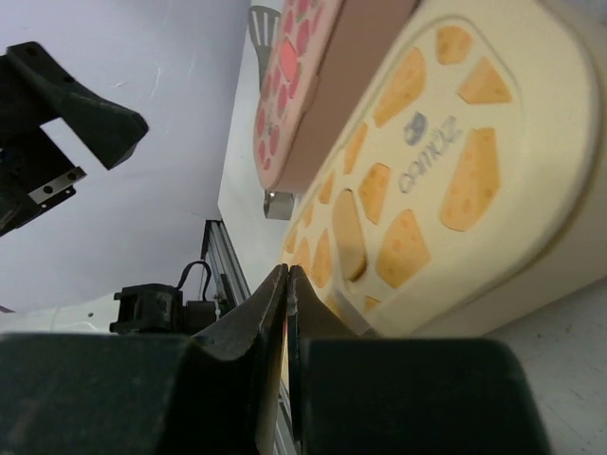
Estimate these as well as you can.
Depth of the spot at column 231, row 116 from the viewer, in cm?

It's roughly 76.3 centimeters from the lens.

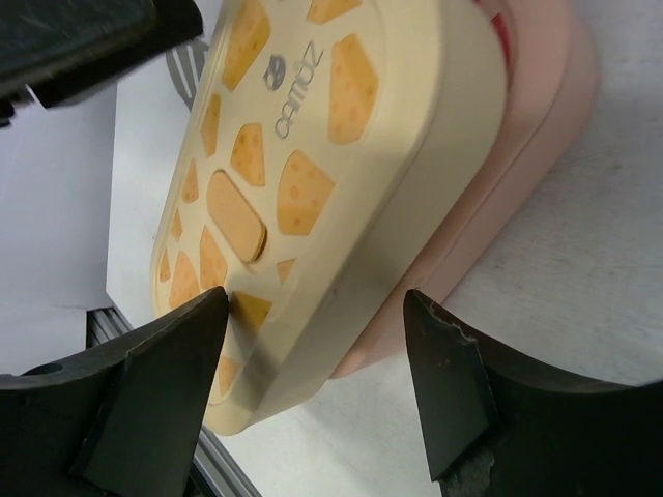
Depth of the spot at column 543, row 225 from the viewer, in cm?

It's roughly 16.1 centimeters from the lens.

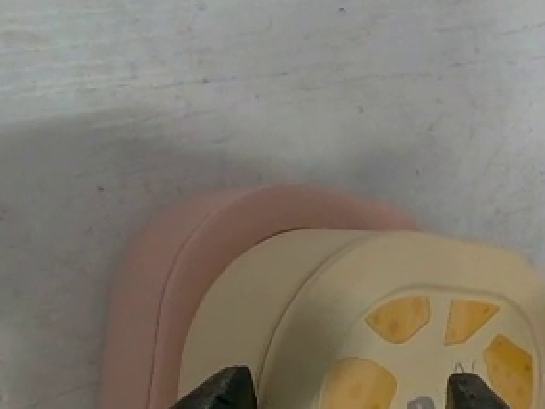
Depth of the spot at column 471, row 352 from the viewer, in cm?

It's roughly 18.2 centimeters from the lens.

